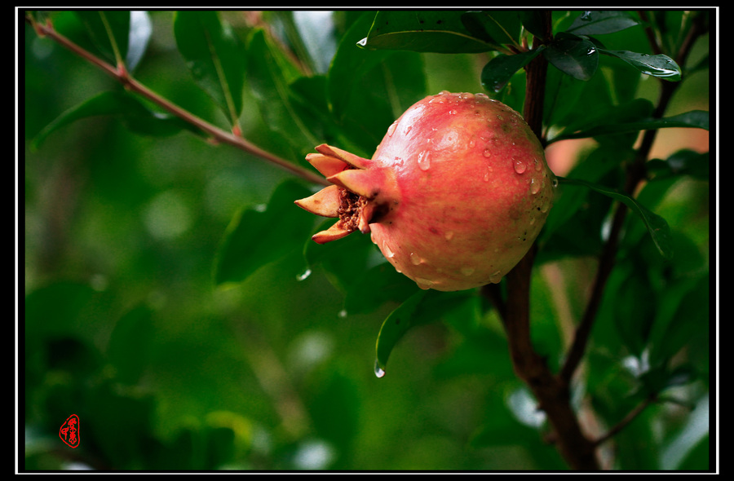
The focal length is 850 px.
What would the green leaf at (124, 112) measure tip to tip in cm? Tell me briefly.
Probably 7.4 cm.

What is the depth value of the green leaf at (124, 112) in cm? Tell me briefly.
Depth: 40.7 cm.

Of the branch at (520, 311) and the thin stem at (175, 108), which lies nearer to the camera? Answer in a sentence.
Pretty sure it's the branch.

Planning a pinch grasp on the pomegranate: how wide is it in cm? Tell me briefly.
8.9 cm, roughly.

2 cm: is the branch at (520, 311) wider than that?
No.

The thin stem at (175, 108) — how wide is it in reality in cm? Tell me briefly.
0.4 cm or so.

